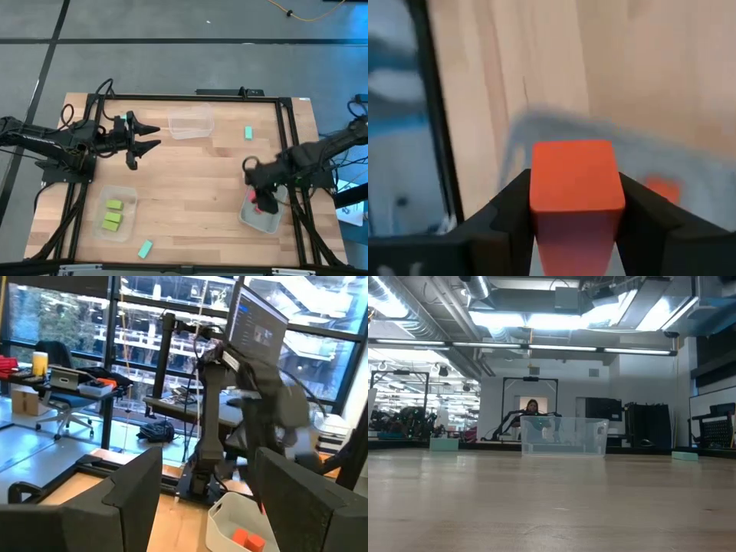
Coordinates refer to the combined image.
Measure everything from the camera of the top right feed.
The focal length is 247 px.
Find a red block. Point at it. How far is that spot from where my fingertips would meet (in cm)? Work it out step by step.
Where the fingertips would meet: pixel (573, 176), depth ≈ 10.9 cm
Red block: pixel (576, 185), depth ≈ 7.7 cm
Forward = object depth - fingertip depth = 7.7 - 10.9 = -3.2 cm
Right of the fingertips ≈ -0.2 cm
Down from the fingertips ≈ -0.3 cm
Total distance = √(forward² + right² + down²) = √((-3.2)² + (-0.2)² + (-0.3)²) = 3.2 cm
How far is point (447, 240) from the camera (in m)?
0.03
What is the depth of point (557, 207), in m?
0.07
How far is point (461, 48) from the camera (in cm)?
30.0
